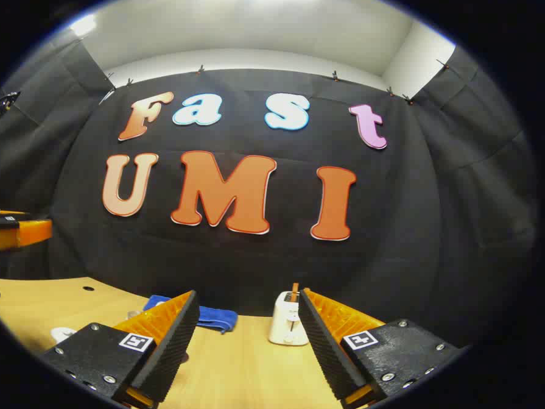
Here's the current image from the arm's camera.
Input: Depth reading at point x=122, y=156?
Output: Its depth is about 603 millimeters.
Input: Depth reading at the white toaster near x=288, y=325?
Output: Its depth is about 396 millimeters.
Input: Depth reading at the folded blue cloth near x=205, y=317?
Output: Its depth is about 467 millimeters.
Input: Depth reading at point x=206, y=266?
Output: Its depth is about 571 millimeters.
Input: Depth reading at point x=335, y=207?
Output: Its depth is about 617 millimeters.
Input: Depth reading at point x=139, y=337?
Output: Its depth is about 52 millimeters.
